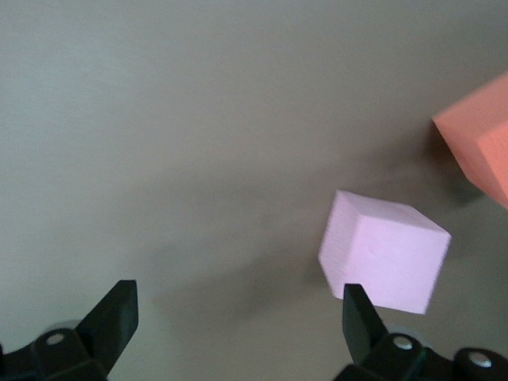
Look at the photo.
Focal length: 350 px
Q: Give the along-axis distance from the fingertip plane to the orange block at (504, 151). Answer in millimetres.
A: Approximately 43 mm
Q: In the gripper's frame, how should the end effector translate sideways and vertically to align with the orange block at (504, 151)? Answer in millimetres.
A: 150 mm right, 69 mm up
